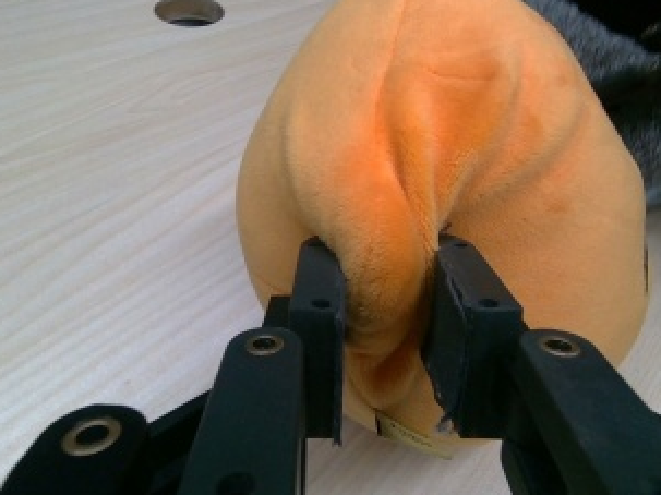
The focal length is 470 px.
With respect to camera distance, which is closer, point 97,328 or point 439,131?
point 439,131

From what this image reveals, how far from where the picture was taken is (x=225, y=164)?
9.75 inches

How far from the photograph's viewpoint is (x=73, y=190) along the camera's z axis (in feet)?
0.732

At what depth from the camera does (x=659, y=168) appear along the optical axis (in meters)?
0.224

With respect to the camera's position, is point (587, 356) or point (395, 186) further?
point (395, 186)

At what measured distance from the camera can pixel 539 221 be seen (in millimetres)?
97

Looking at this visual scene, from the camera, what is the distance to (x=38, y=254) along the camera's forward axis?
19.9 centimetres

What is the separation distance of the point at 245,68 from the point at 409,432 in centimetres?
26.7

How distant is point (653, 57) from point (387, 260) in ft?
0.656

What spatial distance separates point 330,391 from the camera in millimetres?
77

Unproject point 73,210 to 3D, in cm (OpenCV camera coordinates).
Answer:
(-11.7, -1.7, 21.6)

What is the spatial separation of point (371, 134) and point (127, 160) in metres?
0.189

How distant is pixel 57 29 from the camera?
0.310 meters

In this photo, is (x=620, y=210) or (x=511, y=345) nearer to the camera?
(x=511, y=345)

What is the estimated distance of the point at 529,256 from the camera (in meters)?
0.100

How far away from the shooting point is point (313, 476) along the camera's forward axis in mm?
156

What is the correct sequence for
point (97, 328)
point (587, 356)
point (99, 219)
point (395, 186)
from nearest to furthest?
1. point (587, 356)
2. point (395, 186)
3. point (97, 328)
4. point (99, 219)

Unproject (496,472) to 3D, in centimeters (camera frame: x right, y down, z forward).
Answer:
(5.9, 8.0, 16.5)

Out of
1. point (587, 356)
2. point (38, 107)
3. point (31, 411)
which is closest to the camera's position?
point (587, 356)

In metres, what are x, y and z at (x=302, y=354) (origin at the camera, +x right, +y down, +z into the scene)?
(-0.004, 0.015, 0.068)

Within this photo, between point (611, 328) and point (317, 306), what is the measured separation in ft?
0.264

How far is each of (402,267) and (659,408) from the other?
0.170 m

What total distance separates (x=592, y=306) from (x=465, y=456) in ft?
0.286
